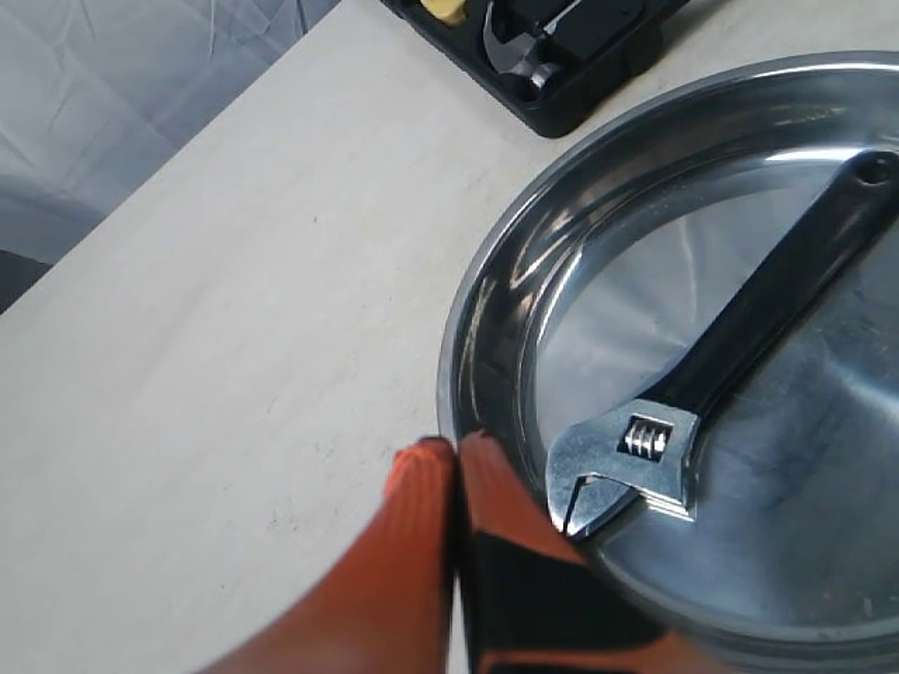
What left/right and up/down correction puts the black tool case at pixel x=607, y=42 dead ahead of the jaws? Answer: Right: 3.1 inches / up: 2.9 inches
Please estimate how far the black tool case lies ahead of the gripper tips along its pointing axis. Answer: 10.9 inches
